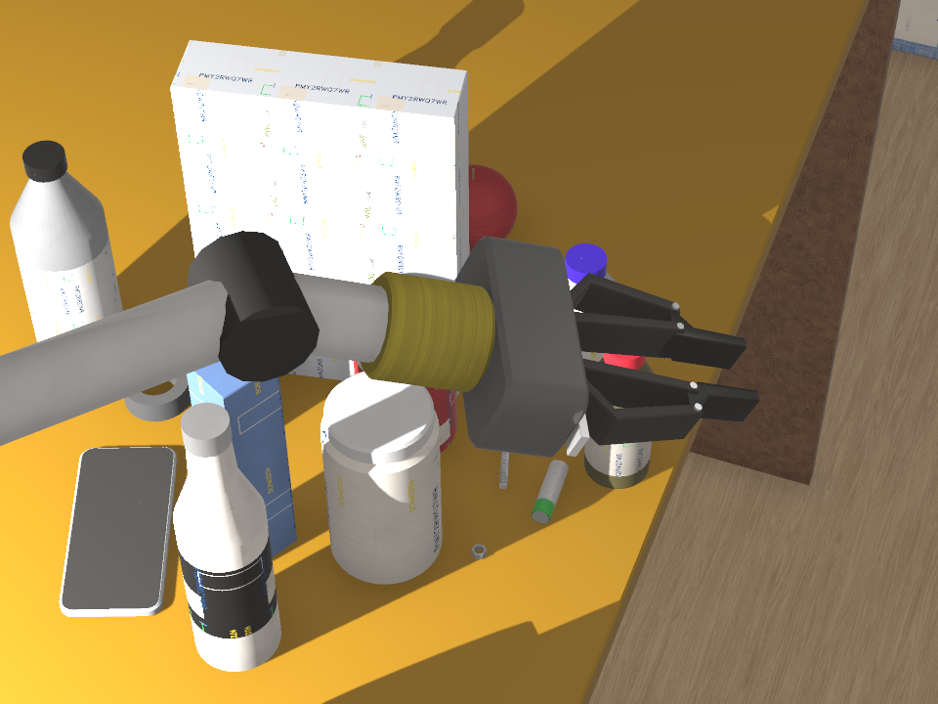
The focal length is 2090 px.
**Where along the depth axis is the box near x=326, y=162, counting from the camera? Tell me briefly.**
The scene depth at the box near x=326, y=162 is 4.7 feet.

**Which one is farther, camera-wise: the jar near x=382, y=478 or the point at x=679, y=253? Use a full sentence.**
Given the jar near x=382, y=478 and the point at x=679, y=253, the farther one from the lens is the point at x=679, y=253.

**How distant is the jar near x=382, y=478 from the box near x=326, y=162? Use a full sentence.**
The distance separating the box near x=326, y=162 and the jar near x=382, y=478 is roughly 0.7 feet.

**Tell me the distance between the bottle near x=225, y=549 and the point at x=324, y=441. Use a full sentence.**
The straight-line distance between the bottle near x=225, y=549 and the point at x=324, y=441 is 0.4 feet.

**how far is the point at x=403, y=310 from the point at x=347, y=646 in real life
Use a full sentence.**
The distance of the point at x=347, y=646 from the point at x=403, y=310 is about 1.3 feet.

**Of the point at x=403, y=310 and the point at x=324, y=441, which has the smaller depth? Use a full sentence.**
Of the point at x=403, y=310 and the point at x=324, y=441, the camera is closer to the point at x=403, y=310.

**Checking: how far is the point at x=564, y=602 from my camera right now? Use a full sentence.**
Seen from the camera, the point at x=564, y=602 lies at a depth of 4.8 feet.

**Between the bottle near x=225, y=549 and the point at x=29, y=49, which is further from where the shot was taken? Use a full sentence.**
Of the point at x=29, y=49 and the bottle near x=225, y=549, the one farther from the camera is the point at x=29, y=49.

